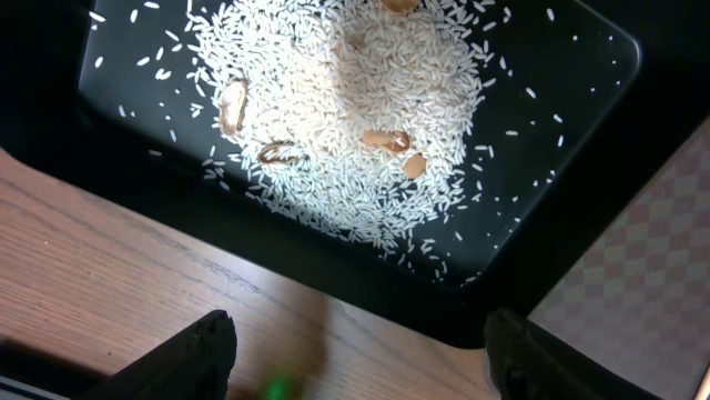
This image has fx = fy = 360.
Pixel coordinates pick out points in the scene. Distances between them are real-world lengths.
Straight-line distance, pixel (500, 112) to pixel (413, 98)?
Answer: 1.9 inches
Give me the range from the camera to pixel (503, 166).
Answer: 7.8 inches
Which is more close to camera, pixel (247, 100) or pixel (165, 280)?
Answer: pixel (247, 100)
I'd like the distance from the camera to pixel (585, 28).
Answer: 6.7 inches
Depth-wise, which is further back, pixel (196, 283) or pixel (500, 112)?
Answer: pixel (196, 283)
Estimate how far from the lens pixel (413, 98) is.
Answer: 7.1 inches
